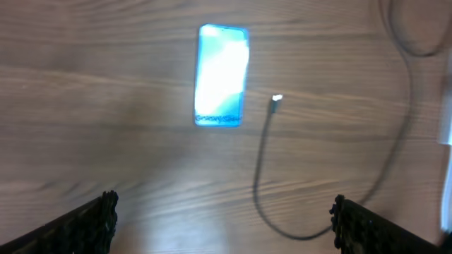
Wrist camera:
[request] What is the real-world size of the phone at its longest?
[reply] approximately 15.6 centimeters
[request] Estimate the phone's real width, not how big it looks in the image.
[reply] approximately 7.8 centimeters
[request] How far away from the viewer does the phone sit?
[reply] approximately 35.7 centimeters
